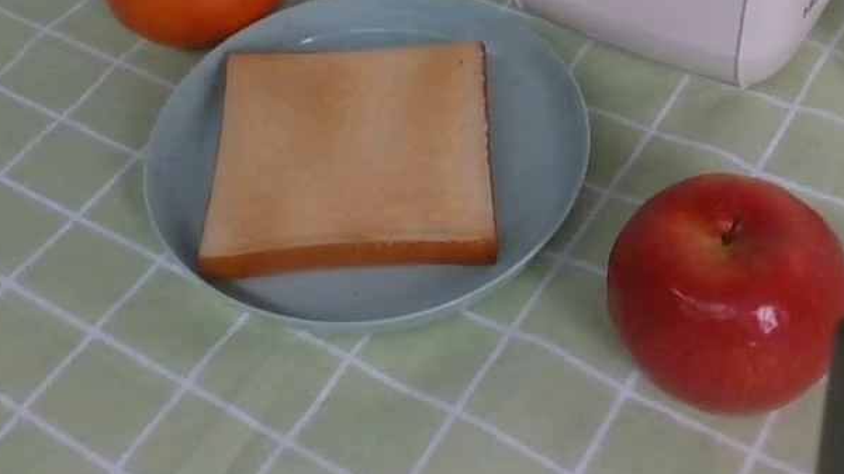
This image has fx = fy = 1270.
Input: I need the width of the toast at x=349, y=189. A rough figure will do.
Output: 11 cm
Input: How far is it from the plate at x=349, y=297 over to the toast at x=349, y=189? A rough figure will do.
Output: 4 cm
